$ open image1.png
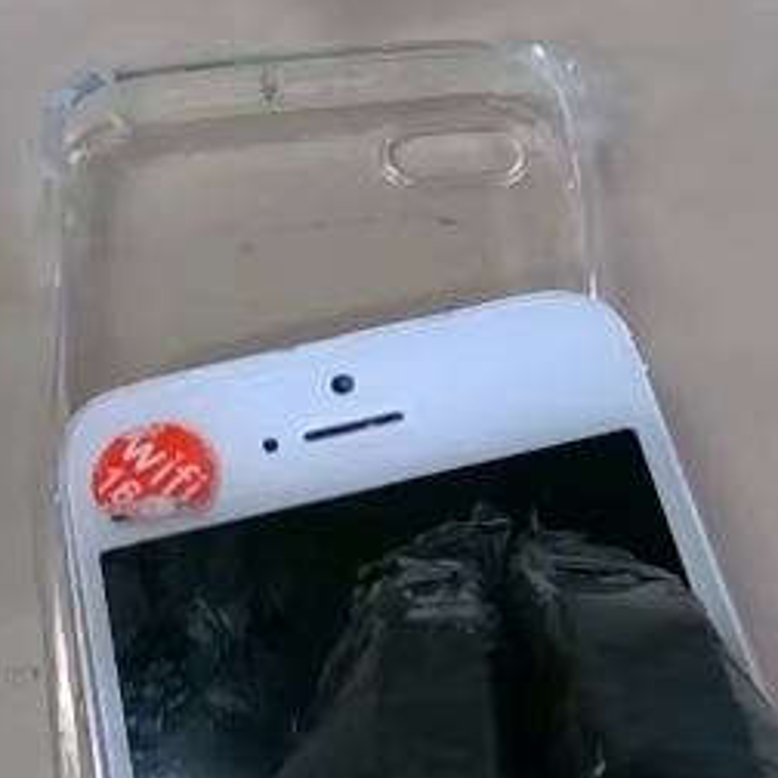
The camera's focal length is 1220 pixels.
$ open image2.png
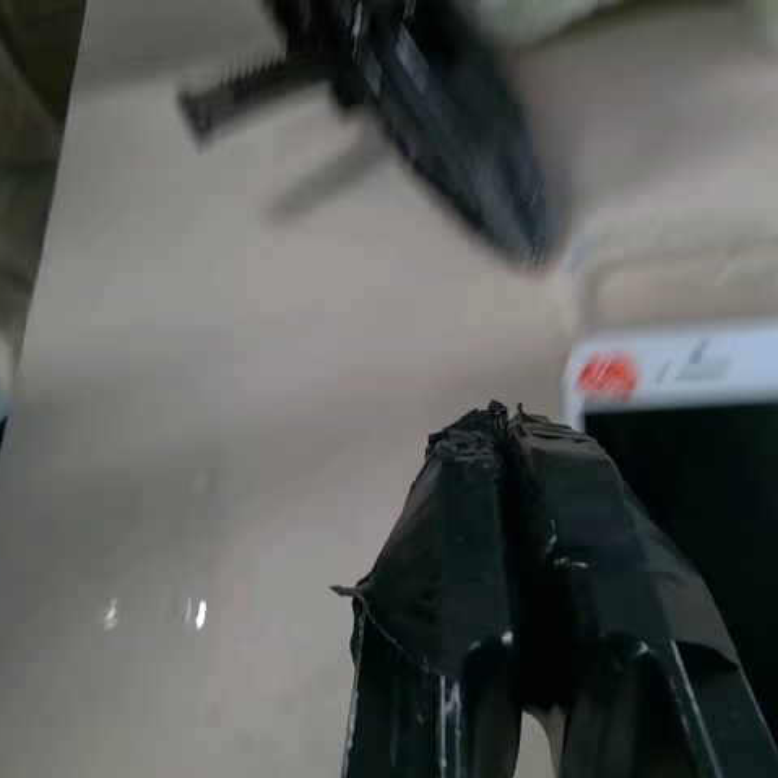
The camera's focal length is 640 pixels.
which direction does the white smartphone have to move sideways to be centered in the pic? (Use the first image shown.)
Right

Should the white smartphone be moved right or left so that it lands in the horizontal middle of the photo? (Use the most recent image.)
Left

